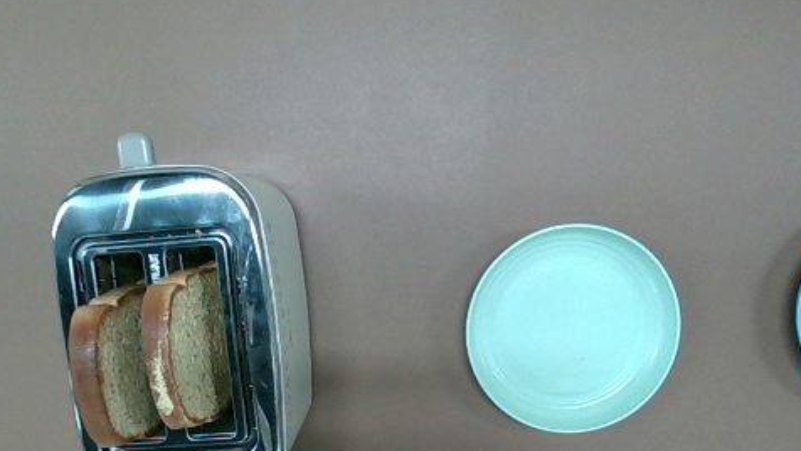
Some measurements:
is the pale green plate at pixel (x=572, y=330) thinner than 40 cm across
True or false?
true
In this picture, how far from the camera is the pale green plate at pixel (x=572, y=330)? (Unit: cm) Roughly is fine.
62
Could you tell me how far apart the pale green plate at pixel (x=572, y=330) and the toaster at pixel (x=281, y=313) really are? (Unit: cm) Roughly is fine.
29
